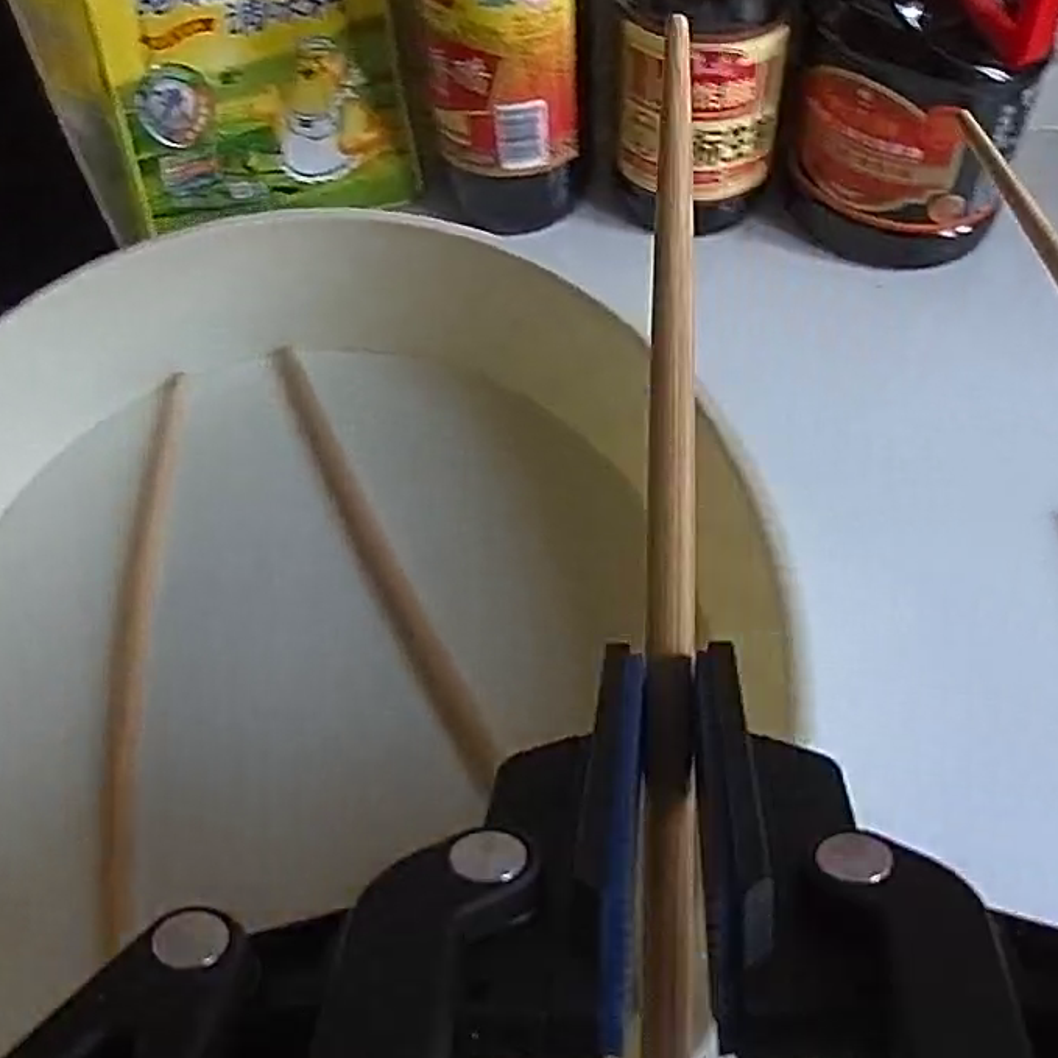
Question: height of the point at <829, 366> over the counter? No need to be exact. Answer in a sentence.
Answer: It's 0 in up.

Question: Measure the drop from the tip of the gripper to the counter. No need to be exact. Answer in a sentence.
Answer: I'd estimate 6 in.

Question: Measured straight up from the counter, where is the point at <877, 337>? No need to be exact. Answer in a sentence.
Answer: Its height is 0 in.

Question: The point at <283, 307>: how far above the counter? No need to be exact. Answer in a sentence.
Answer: It's 2 in up.

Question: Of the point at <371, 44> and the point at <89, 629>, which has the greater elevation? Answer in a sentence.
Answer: The point at <371, 44> is higher.

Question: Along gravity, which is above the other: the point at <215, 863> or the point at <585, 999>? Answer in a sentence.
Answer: It's the point at <585, 999>.

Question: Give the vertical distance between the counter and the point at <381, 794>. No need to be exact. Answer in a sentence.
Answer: It's 1 in up.

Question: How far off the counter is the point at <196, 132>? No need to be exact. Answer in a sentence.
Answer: It's 2 in up.

